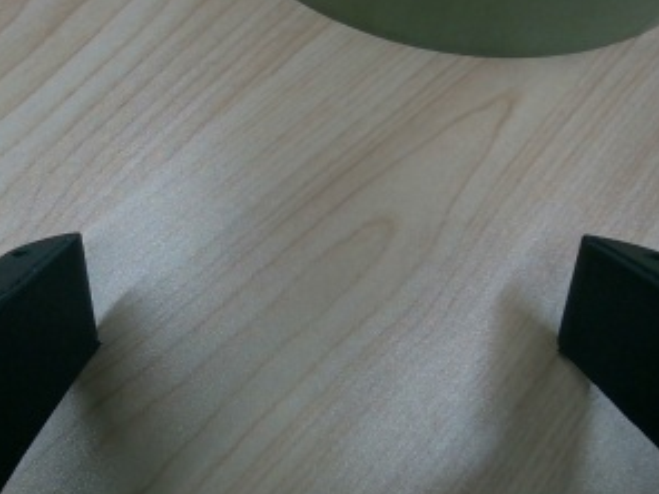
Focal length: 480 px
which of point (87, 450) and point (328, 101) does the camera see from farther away I think point (328, 101).
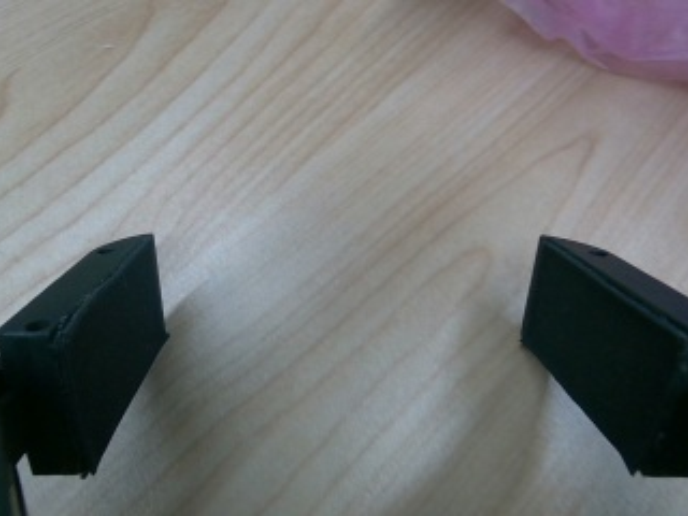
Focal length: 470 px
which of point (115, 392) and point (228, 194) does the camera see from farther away I think point (228, 194).
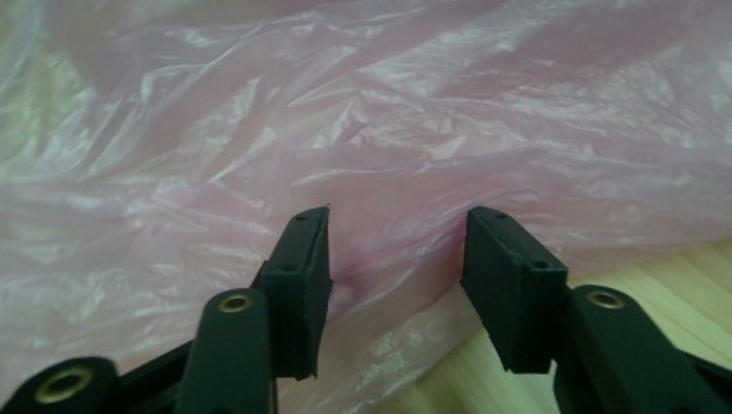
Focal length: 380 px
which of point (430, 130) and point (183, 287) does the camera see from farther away I think point (430, 130).
